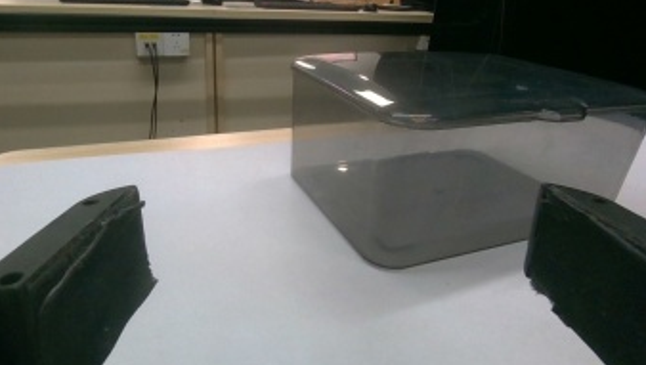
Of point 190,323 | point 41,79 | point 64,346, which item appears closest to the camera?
point 64,346

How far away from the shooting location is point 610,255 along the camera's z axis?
0.075 meters

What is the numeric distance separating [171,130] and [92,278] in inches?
59.48

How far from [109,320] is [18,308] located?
2.2 centimetres

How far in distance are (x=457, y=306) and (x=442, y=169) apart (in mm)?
78

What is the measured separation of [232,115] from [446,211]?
141.6 cm

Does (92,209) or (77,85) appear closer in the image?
(92,209)

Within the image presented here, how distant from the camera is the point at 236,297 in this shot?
0.231m

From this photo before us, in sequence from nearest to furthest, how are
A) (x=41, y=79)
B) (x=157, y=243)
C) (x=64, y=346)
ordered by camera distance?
(x=64, y=346) < (x=157, y=243) < (x=41, y=79)

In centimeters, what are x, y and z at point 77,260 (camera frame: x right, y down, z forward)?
(-4.0, 1.3, 6.5)

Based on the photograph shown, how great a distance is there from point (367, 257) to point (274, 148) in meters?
0.201

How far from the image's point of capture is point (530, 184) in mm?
282

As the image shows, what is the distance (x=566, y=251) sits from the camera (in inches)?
3.37

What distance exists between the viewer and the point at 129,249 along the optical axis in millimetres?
81

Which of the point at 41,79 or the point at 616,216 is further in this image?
the point at 41,79

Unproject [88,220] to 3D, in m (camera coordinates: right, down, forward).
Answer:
(-0.042, 0.007, 0.072)

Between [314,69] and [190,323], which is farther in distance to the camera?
[314,69]

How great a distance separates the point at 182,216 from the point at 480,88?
22.5cm

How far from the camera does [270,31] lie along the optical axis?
1415mm

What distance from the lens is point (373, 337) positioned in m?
0.214

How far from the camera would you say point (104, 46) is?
1.259m

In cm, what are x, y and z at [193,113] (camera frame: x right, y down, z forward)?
(-47.4, -25.3, 149.1)

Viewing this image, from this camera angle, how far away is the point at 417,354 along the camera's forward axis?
207 mm
